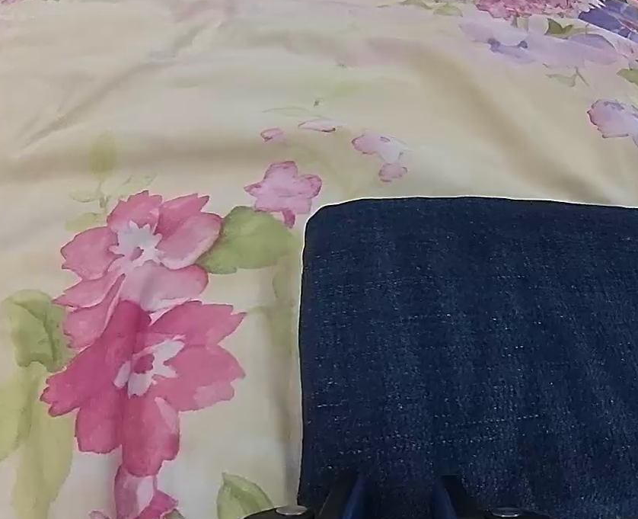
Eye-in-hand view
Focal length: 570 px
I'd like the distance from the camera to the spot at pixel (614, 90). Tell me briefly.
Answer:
In this image, the depth of the spot at pixel (614, 90) is roughly 31 cm.
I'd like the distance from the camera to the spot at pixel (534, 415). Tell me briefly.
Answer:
In this image, the depth of the spot at pixel (534, 415) is roughly 15 cm.
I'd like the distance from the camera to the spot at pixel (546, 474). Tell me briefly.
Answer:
In this image, the depth of the spot at pixel (546, 474) is roughly 14 cm.
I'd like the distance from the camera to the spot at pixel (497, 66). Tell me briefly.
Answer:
In this image, the depth of the spot at pixel (497, 66) is roughly 32 cm.
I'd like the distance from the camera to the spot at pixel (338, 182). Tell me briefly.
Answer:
In this image, the depth of the spot at pixel (338, 182) is roughly 24 cm.
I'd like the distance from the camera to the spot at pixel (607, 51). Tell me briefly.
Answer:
In this image, the depth of the spot at pixel (607, 51) is roughly 36 cm.
